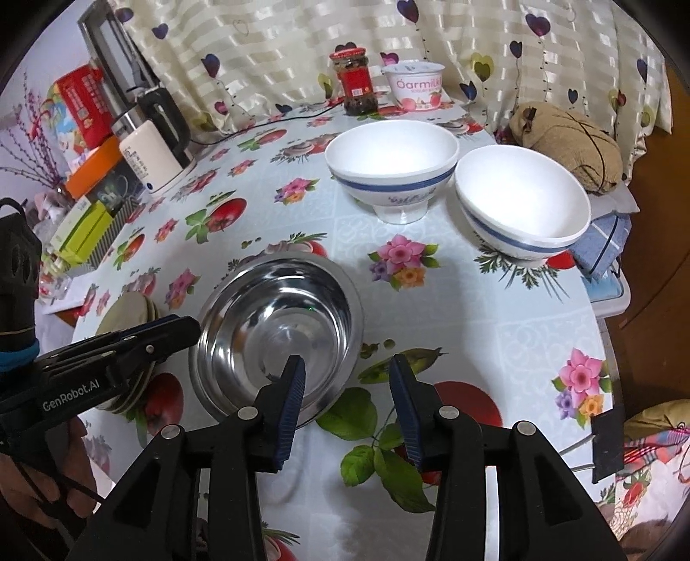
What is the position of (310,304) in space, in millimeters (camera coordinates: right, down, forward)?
(-25, 8, 196)

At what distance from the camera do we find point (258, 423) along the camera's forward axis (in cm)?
7.3

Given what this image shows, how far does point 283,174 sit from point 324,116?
0.759ft

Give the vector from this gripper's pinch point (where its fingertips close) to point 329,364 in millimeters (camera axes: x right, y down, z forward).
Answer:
(-11, 12, 47)

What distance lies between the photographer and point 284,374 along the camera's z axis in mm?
104

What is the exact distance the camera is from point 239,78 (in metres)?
0.41

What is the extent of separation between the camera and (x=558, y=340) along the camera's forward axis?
14.1 centimetres

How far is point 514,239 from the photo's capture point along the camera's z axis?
136mm

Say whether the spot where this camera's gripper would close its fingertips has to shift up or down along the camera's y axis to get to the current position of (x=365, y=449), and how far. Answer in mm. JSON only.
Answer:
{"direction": "down", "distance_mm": 59}

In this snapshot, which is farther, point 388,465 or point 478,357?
point 478,357

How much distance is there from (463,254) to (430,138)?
111 mm

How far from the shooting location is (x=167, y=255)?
31.8 cm

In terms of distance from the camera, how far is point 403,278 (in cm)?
20.2

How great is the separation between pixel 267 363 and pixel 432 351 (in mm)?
119

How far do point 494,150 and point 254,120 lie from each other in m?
0.61

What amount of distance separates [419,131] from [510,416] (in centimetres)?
24.3

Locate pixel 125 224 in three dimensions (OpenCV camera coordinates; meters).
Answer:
(-0.538, -0.169, 0.470)

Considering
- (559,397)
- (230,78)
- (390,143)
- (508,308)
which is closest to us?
(559,397)

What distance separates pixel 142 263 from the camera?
0.34 metres

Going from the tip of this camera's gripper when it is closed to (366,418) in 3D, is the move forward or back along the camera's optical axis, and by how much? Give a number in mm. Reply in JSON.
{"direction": "forward", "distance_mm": 24}

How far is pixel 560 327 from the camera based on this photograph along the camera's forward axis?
5.71 inches

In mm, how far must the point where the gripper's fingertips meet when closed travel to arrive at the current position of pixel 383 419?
52

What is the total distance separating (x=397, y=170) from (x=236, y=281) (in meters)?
0.17

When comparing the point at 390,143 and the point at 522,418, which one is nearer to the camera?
the point at 522,418

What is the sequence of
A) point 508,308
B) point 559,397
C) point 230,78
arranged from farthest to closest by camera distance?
point 230,78 > point 508,308 > point 559,397

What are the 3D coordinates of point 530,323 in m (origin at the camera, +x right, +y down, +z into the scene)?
(0.132, 0.021, 0.155)

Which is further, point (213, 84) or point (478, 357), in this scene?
point (213, 84)
